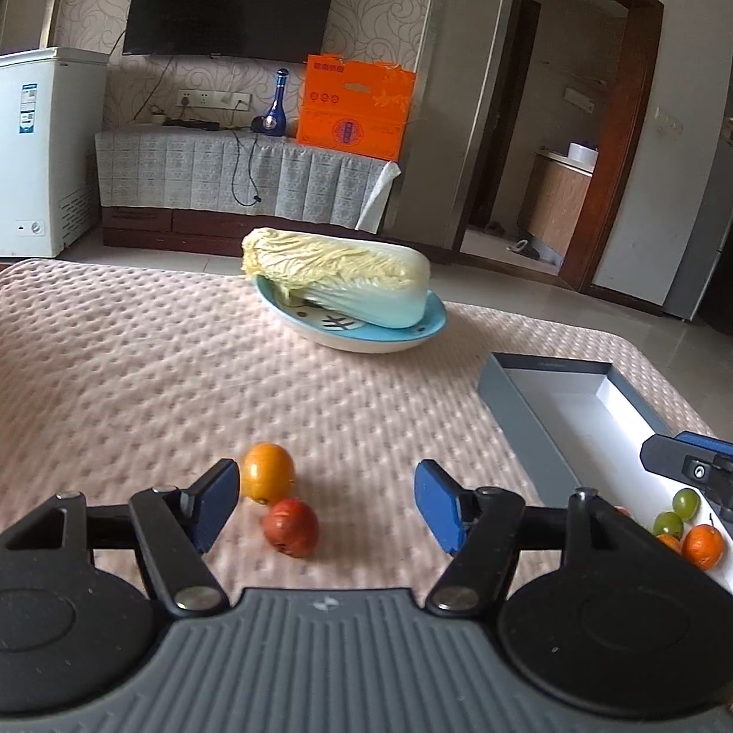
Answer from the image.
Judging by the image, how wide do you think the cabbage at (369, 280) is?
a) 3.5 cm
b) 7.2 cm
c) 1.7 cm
b
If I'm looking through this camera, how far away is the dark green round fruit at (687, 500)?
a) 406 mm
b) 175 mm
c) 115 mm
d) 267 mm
d
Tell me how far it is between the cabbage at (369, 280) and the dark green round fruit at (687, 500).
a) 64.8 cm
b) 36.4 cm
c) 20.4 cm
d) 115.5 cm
b
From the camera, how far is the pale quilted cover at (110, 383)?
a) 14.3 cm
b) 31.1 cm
b
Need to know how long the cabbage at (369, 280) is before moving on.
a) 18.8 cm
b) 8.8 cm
a
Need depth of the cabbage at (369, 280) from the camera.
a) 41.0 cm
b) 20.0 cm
a
